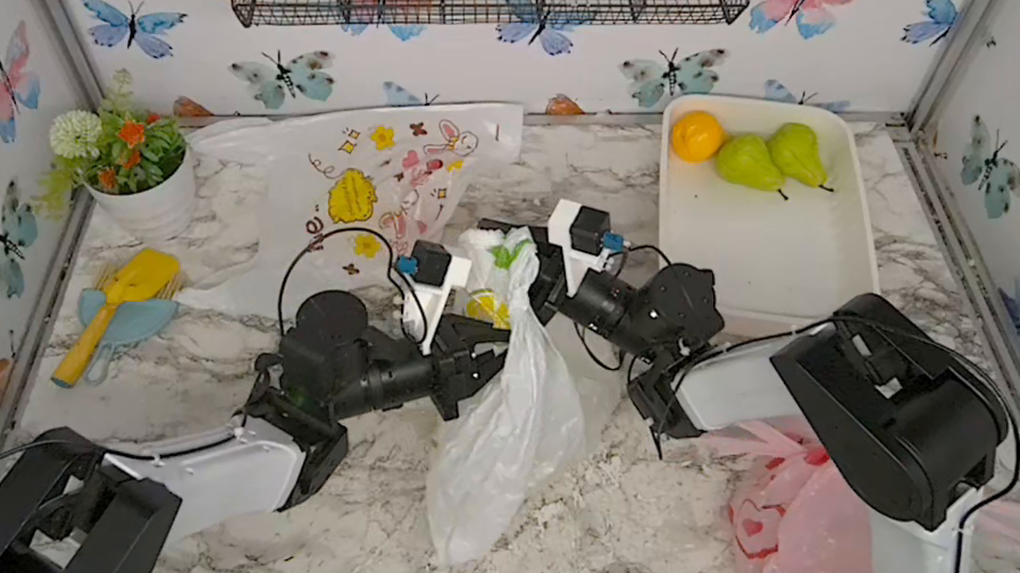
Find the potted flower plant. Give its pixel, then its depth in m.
(135, 168), 1.011 m
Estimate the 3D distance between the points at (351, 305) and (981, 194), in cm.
89.8
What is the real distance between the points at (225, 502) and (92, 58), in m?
0.804
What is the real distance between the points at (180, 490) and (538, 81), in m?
0.842
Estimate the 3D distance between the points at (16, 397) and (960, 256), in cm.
119.1
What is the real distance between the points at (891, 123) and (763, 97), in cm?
19.6
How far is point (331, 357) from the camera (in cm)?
66.8
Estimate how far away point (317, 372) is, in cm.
65.7
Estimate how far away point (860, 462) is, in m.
0.542
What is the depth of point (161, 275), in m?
1.057
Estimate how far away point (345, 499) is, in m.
0.892
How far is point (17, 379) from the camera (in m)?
1.031
